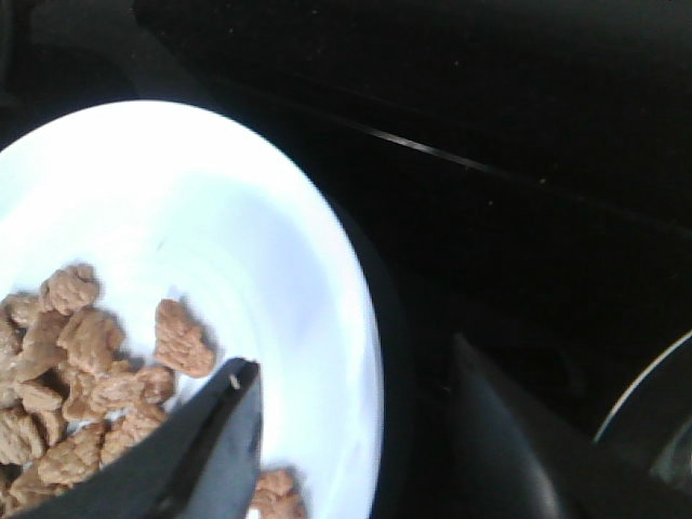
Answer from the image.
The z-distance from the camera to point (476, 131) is 160 millimetres.
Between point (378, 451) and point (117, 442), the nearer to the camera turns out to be point (378, 451).
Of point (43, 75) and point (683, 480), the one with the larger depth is point (43, 75).
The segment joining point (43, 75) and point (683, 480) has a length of 255 millimetres.
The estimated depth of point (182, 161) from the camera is 179 millimetres.
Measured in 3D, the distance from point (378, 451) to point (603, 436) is 54 millimetres.
